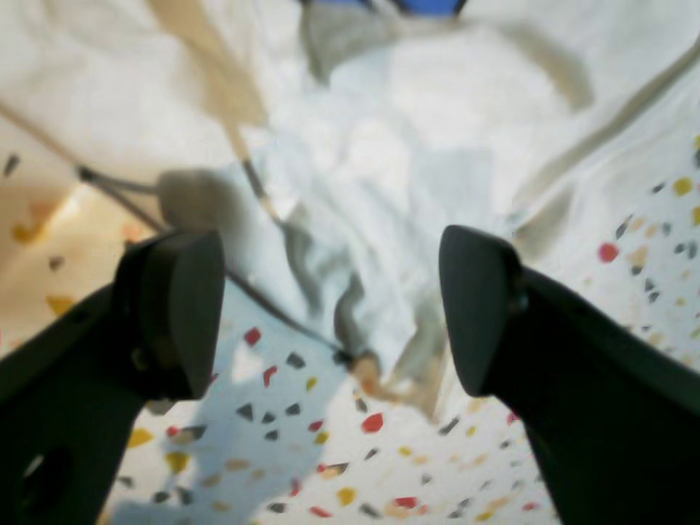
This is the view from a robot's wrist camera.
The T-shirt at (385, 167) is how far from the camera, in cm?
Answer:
about 18.8 centimetres
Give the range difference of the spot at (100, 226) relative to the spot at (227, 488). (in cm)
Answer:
about -5.5 centimetres
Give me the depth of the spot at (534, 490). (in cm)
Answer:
about 28.1 centimetres
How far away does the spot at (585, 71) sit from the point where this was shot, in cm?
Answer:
about 20.5 centimetres
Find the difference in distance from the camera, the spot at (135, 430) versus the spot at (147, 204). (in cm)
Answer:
about 2.4 centimetres
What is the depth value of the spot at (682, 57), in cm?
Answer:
about 21.9 centimetres
